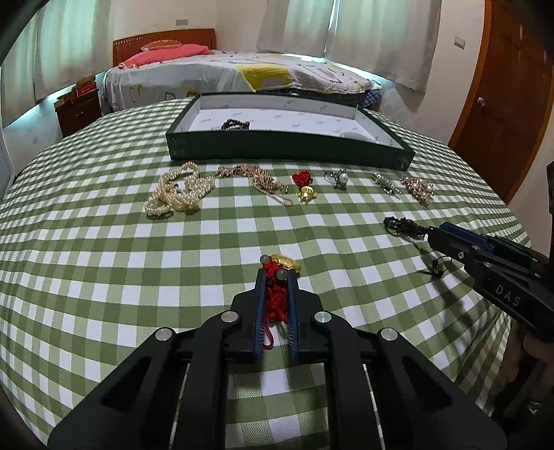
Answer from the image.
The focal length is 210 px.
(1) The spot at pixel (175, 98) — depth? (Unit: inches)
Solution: 27.0 in
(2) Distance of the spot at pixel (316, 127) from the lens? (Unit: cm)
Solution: 33.4 cm
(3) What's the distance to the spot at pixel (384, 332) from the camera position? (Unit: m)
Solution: 0.065 m
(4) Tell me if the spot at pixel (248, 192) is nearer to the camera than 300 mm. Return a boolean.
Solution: true
